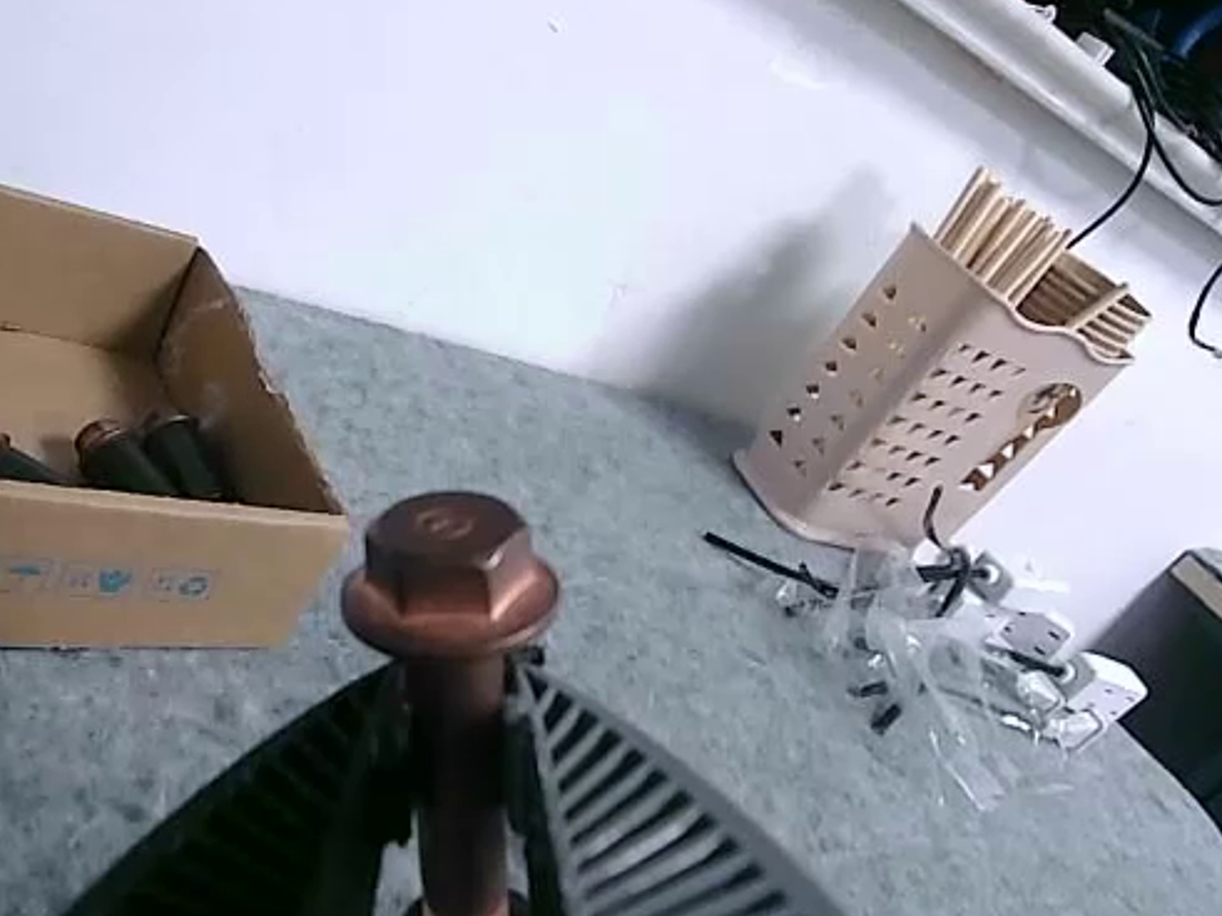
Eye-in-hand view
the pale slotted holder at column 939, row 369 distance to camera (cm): 55.4
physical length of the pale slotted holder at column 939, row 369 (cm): 22.0
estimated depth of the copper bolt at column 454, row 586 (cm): 11.2
